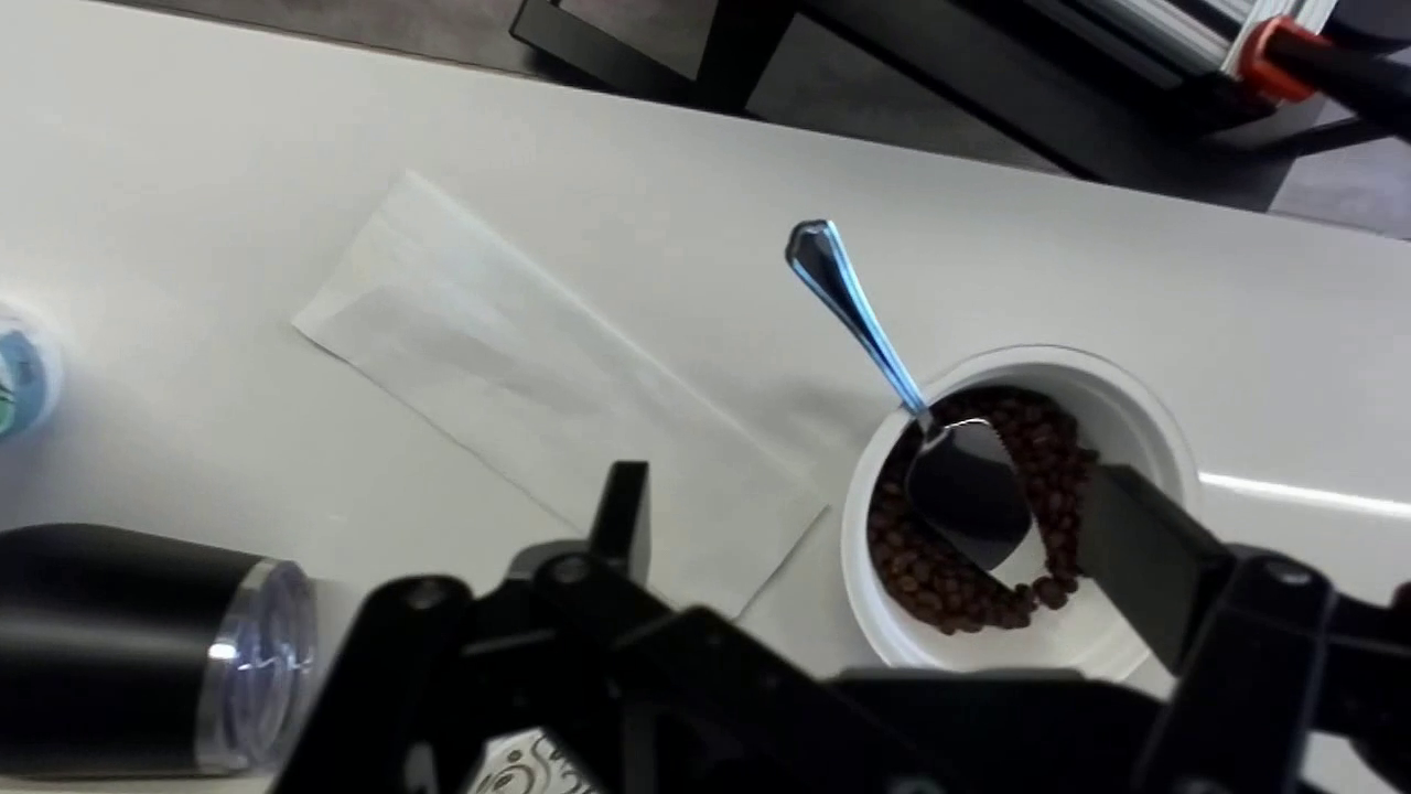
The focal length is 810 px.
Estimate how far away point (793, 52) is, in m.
1.20
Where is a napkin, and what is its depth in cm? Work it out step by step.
Location: (453, 321)
Edges: (351, 246), (776, 566)
Apparent size = √((776 − 351)² + (566 − 246)²) = 532 px
Real size ≈ 23.6 cm
Depth = focal length × real size ÷ apparent size = 810 × 23.6 ÷ 532 = 35.9 cm
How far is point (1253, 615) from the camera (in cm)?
9.8
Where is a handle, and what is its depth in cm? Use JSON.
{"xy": [816, 255], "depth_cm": 27.2}
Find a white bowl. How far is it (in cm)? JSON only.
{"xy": [1080, 637], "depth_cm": 37.1}
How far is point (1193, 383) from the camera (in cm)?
39.1
